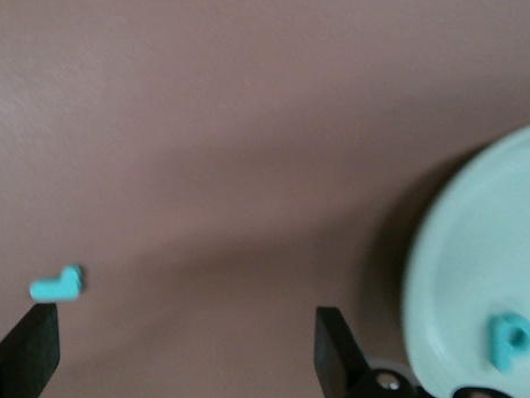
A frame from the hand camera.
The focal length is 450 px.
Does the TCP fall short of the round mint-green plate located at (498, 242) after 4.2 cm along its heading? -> yes
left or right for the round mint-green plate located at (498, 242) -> right
